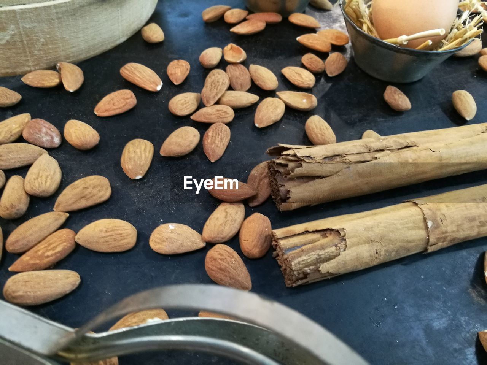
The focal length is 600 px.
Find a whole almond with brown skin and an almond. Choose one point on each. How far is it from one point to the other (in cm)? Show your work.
Whole almond with brown skin: pixel (39, 286), depth ≈ 18.5 cm
Almond: pixel (46, 252), depth ≈ 19.3 cm
Gap in the image plane ≈ 1.0 cm
Depth gap = 19.3 − 18.5 = 0.8 cm
Straight-line distance = √(gap in the image plane² + depth gap²) = √(1.0² + 0.8²) = 1.3 cm
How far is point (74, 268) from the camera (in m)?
0.19
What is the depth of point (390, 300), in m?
0.20
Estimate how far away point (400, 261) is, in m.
0.20
